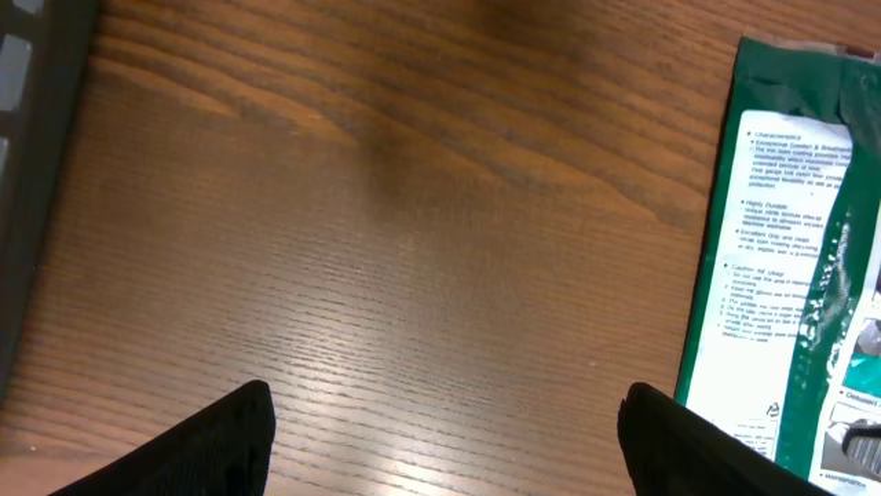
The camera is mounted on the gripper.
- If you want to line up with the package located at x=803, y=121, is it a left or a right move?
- Right.
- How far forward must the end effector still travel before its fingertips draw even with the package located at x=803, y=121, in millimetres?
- Roughly 169 millimetres.
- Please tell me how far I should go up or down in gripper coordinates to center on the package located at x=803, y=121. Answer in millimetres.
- 30 millimetres up.
